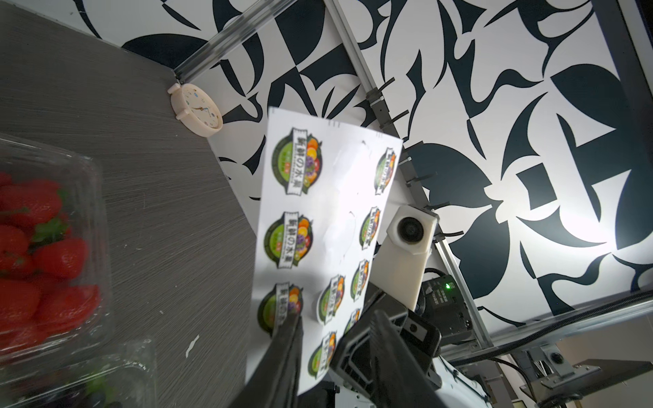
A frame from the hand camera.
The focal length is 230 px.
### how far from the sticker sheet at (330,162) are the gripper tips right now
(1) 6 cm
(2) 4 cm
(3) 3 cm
1

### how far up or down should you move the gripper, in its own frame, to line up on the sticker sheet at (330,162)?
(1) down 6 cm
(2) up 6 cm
2

